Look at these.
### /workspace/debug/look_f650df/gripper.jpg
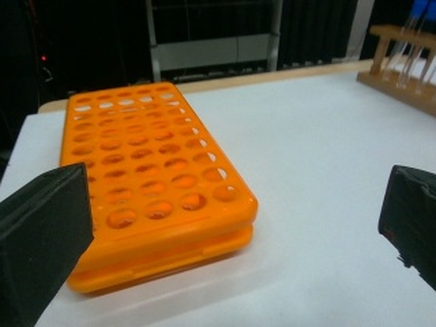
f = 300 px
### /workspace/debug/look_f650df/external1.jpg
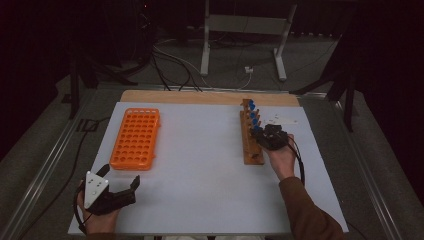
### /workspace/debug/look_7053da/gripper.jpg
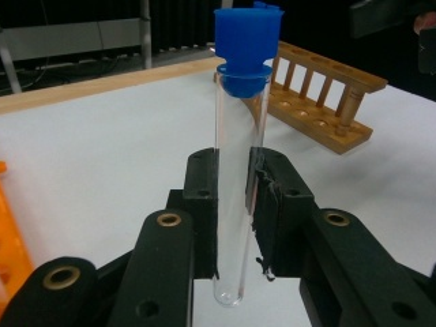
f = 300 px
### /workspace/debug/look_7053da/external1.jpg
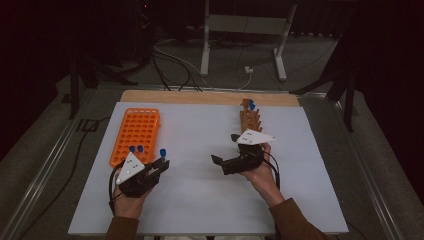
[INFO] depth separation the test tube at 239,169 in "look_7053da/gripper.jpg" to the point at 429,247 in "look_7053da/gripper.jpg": 0.17 m
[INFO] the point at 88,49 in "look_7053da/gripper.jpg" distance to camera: 1.63 m
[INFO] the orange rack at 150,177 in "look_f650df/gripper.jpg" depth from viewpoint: 0.21 m
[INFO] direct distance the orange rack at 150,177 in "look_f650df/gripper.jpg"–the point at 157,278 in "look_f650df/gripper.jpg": 0.07 m
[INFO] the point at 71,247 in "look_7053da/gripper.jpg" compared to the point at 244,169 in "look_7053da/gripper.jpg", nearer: the point at 244,169 in "look_7053da/gripper.jpg"
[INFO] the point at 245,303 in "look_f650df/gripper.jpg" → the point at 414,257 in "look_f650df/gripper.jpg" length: 0.13 m
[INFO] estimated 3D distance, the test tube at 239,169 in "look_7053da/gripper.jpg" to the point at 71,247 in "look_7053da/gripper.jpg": 0.19 m
